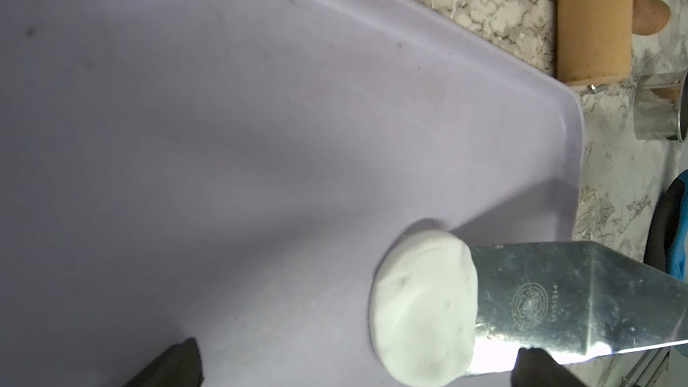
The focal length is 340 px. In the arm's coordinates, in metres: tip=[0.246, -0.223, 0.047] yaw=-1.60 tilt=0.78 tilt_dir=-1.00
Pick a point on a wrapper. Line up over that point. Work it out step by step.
Wrapper: pixel (423, 308)
Spot straight below the gripper: (297, 318)
Offset right in the image ≈ 0.054 m
Offset up in the image ≈ -0.008 m, ignoring height (the point only appears above the landing spot because of the viewpoint)
Image right, in the arm's axes = (cos(yaw), sin(yaw)) = (cos(-1.60), sin(-1.60)) = (-0.029, -1.000)
Image up, in the arm's axes = (-sin(yaw), cos(yaw)) = (1.000, -0.029)
Move = offset right × image right + offset up × image up = 0.054 × (-0.029, -1.000) + (-0.008) × (1.000, -0.029) = (-0.010, -0.054) m
New position = tip + move = (0.246, -0.223) + (-0.010, -0.054) = (0.236, -0.277) m
Length of the move = √((-0.010)² + (-0.054)²) = 0.055 m
Lined up already (within 0.02 m)? 0.055 ≥ 0.02, so no
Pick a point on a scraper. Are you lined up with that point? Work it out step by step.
Scraper: pixel (573, 296)
Spot straight below the gripper: (297, 318)
Offset right in the image ≈ 0.128 m
Offset up in the image ≈ -0.012 m, ignoring height (the point only appears above the landing spot because of the viewpoint)
Image right, in the arm's axes = (cos(yaw), sin(yaw)) = (cos(-1.60), sin(-1.60)) = (-0.029, -1.000)
Image up, in the arm's axes = (-sin(yaw), cos(yaw)) = (1.000, -0.029)
Move = offset right × image right + offset up × image up = 0.128 × (-0.029, -1.000) + (-0.012) × (1.000, -0.029) = (-0.016, -0.128) m
New position = tip + move = (0.246, -0.223) + (-0.016, -0.128) = (0.230, -0.351) m
Length of the move = √((-0.016)² + (-0.128)²) = 0.129 m
Lined up (within 0.02 m)? 0.129 ≥ 0.02, so no
